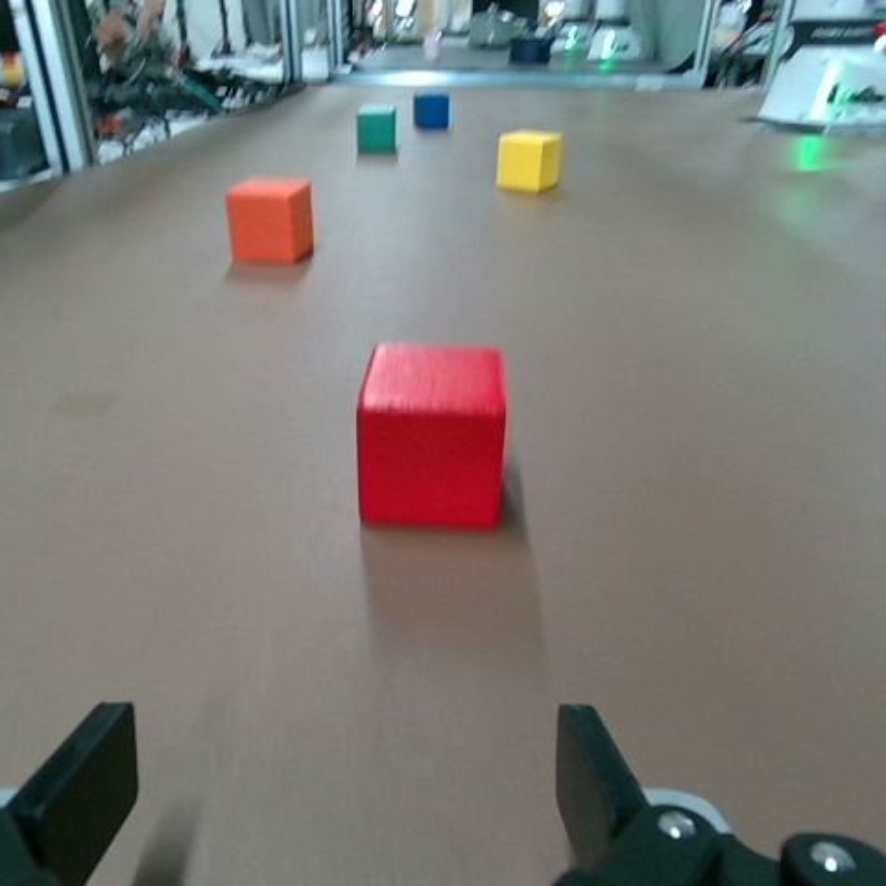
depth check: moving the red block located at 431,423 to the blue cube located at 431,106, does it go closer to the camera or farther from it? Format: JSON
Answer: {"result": "farther"}
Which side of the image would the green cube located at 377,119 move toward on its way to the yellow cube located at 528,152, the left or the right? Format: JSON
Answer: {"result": "right"}
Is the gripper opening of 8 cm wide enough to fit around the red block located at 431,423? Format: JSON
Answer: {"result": true}
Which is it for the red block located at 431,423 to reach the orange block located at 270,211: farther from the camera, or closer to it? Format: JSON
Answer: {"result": "farther"}
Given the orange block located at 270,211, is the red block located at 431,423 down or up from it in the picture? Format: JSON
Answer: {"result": "down"}
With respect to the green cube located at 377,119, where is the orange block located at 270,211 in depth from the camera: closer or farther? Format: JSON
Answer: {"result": "closer"}
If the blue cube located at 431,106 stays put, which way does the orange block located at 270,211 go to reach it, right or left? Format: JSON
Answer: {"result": "right"}
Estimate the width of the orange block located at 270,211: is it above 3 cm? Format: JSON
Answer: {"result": true}
